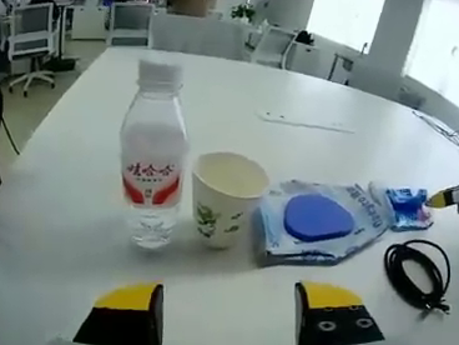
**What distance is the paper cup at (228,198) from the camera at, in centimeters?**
22.1cm.

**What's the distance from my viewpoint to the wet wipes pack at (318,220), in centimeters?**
32.2cm.

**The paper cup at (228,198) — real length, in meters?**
0.096m.

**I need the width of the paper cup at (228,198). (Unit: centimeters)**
6.1cm.

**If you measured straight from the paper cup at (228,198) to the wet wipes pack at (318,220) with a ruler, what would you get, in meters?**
0.159m.

